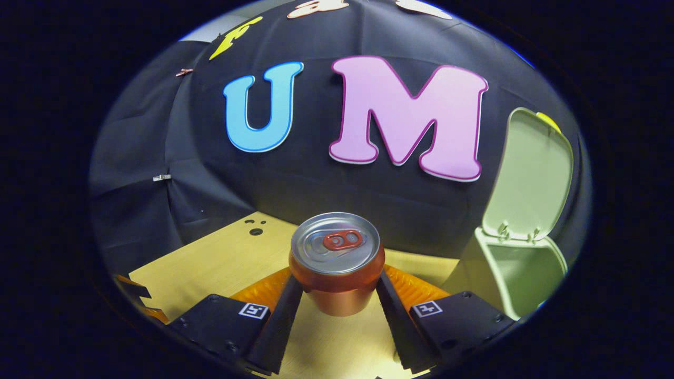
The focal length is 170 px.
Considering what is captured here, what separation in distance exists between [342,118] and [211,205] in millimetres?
766

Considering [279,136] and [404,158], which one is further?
[279,136]

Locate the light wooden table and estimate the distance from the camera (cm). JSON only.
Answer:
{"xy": [221, 263], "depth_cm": 40.4}

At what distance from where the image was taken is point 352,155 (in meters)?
0.380

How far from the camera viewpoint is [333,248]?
99 millimetres

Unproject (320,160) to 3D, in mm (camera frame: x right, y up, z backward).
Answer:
(-42, 99, -421)

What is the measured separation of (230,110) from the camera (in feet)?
1.300

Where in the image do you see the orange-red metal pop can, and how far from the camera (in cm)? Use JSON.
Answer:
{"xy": [337, 263], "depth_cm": 9.3}

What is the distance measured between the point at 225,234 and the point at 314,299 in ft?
2.080

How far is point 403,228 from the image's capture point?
449mm

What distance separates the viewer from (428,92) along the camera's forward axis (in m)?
0.243

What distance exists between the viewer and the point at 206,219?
0.705 m

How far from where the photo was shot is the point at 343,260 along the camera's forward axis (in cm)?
9.4

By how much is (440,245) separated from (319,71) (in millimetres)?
633

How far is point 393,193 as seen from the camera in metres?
0.397

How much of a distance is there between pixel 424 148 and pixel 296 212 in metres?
0.480

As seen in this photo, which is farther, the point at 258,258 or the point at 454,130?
the point at 258,258

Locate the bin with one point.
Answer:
[514,274]

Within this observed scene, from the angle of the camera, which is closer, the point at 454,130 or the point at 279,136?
the point at 454,130

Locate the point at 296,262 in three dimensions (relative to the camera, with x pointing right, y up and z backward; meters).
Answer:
(-0.026, -0.049, -0.098)
